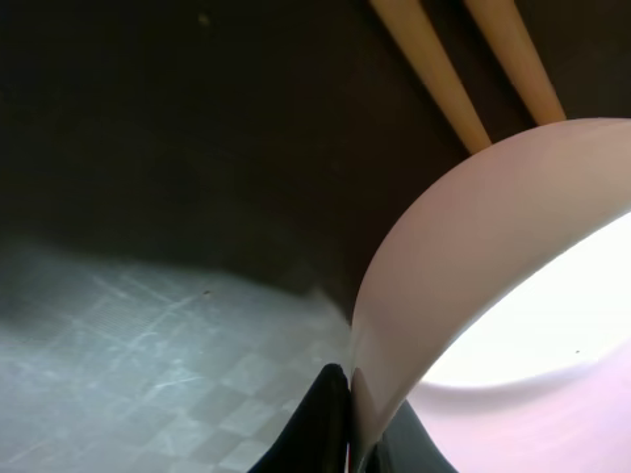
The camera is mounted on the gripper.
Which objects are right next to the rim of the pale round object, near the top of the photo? Two tan sticks
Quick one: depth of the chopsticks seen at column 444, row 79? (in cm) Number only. 8.6
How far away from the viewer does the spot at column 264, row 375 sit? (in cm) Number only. 11.0
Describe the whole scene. A dark gripper reaches in from the bottom edge, close to the rim of a pale pinkish, rounded object with a bright white inside. Two tan sticks extend from the top of the view toward that rim. The surface is in deep shadow across the top and lit at the lower left, where a faint checkered pattern and scratches show.
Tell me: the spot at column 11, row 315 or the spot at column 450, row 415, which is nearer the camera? spot at column 11, row 315
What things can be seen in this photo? A pale pinkish bowl-like object, two tan sticks, dark gripper fingers and a surface with a faint checkered pattern are in view.
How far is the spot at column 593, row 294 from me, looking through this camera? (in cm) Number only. 10.8
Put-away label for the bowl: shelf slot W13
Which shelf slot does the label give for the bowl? The label gives shelf slot W13 for the bowl.
